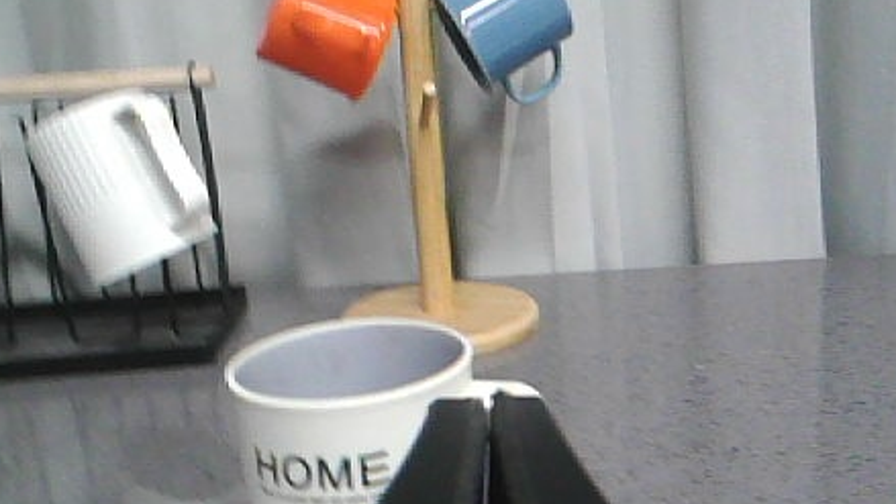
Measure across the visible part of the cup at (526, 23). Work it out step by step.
Real size ≈ 7.1 cm
Edge pixels: (462, 58), (565, 3)
Size in the image = √((565 - 462)² + (58 - 3)²) = 117 px
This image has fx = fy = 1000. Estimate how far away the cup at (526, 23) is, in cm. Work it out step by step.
Distance = focal length · real size / size in the image = 1000 · 7.1 / 117 = 60.7 cm
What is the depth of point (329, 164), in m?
0.765
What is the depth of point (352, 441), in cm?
30.3
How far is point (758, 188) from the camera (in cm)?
73.2
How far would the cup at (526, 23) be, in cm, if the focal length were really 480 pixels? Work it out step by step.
Distance = focal length · real size / size in the image = 480 · 7.1 / 117 = 29.1 cm
